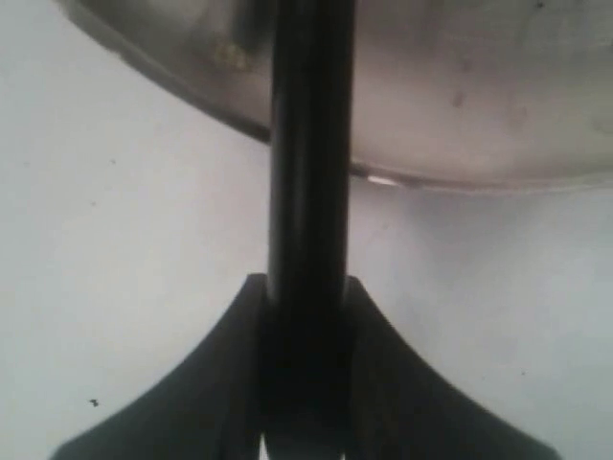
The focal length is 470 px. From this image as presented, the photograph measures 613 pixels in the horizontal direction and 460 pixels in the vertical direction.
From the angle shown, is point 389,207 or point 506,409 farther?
point 506,409

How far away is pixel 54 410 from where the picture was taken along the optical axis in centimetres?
15.0

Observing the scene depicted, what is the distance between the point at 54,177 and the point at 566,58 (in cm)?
13.2

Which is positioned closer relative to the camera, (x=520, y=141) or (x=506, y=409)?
(x=520, y=141)

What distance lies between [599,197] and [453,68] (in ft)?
0.198

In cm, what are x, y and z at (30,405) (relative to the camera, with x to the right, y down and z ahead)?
(-8.6, 6.2, 14.9)

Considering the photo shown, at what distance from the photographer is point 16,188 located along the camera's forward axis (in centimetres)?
12.0

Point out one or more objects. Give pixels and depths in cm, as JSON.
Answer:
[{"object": "steel plate", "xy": [460, 86], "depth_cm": 11.9}, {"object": "knife", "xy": [308, 192], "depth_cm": 9.5}]

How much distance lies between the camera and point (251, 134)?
11.9 centimetres

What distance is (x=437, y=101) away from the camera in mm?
119

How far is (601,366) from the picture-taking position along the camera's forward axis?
0.535 feet

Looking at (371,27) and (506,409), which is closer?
(371,27)

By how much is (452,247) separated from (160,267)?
84 millimetres

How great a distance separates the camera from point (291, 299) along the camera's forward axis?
97 mm

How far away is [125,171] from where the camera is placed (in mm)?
121

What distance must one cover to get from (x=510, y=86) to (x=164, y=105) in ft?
0.283

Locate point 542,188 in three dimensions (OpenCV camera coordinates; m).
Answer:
(0.064, -0.006, 0.129)

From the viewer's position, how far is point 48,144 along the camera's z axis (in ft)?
0.383
